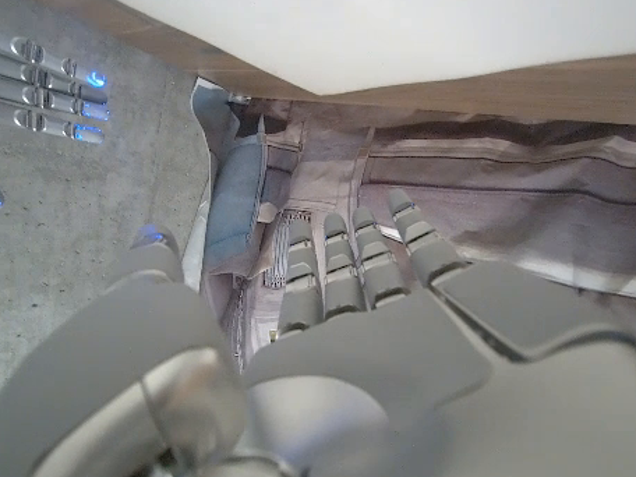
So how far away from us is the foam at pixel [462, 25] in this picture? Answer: 11.1in
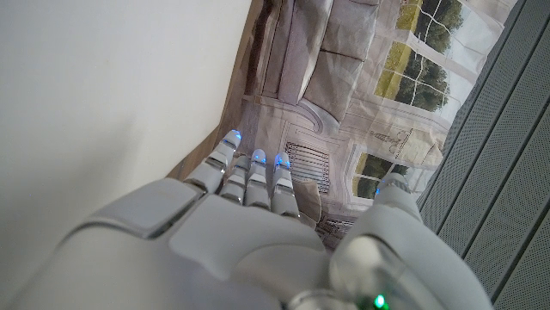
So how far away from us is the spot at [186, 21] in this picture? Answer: 9.2in
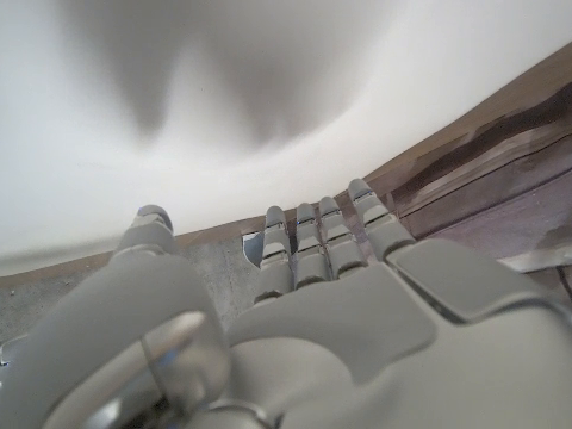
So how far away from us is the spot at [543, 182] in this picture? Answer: 14.7in
